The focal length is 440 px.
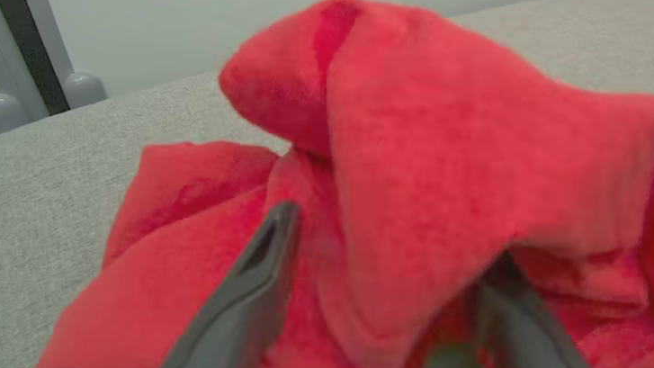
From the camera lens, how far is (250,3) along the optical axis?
0.55 metres

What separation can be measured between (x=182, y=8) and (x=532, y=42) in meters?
0.38

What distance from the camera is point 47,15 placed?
1.490 ft

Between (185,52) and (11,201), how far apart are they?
0.36 metres

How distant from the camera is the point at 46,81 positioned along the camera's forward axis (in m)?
0.50

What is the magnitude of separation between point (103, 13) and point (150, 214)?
0.42 meters

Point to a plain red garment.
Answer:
(438, 171)

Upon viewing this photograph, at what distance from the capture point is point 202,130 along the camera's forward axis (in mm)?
259

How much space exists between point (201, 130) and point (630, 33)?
14.29 inches

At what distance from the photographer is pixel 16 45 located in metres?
0.46

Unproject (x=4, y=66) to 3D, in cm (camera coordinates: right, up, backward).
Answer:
(-31.6, 11.6, -46.3)

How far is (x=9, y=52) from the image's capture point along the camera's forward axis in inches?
18.08

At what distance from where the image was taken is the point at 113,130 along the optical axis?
269 mm

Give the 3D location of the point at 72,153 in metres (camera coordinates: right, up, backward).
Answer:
(-0.140, 0.017, -0.259)

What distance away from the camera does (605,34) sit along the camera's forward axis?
13.90 inches
